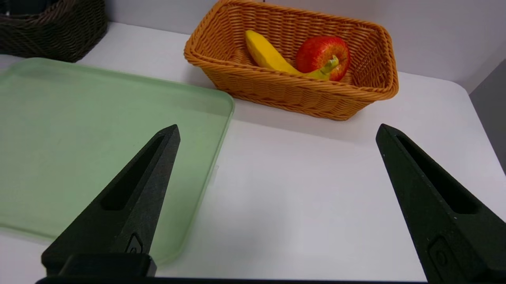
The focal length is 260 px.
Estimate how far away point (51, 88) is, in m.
0.411
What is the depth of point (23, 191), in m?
0.304
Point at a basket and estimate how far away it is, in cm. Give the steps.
Pixel: (292, 90)
Opposite edges: (189, 38), (398, 80)
Span in pixels = √((398 - 189)² + (80 - 38)²) = 213 px
Real span ≈ 29.7 cm
Distance = focal length · real span / span in pixels = 260 · 29.7 / 213 = 36.3 cm
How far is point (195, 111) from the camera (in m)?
0.400
